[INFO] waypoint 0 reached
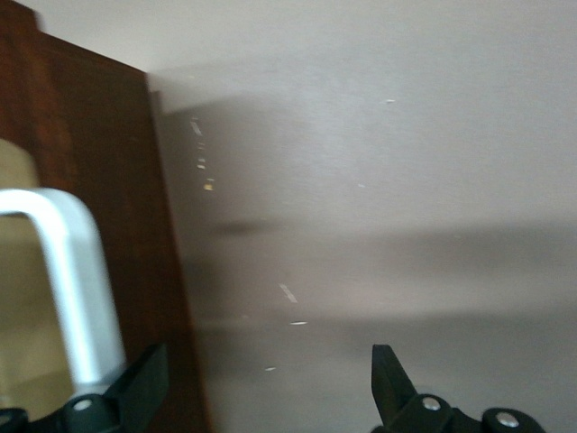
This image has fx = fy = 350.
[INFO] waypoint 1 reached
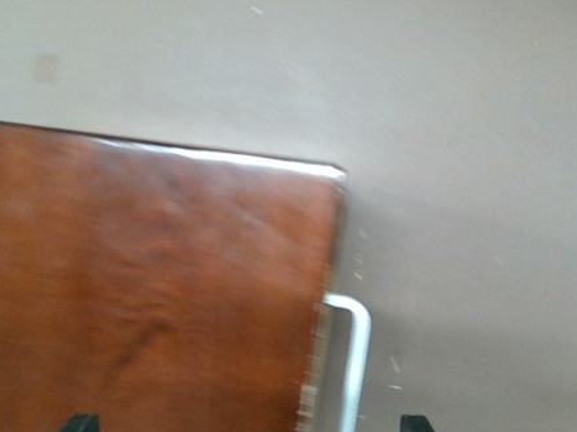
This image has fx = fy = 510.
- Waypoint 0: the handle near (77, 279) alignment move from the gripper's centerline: left 3 inches, up 2 inches
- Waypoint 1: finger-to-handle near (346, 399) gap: 15 inches
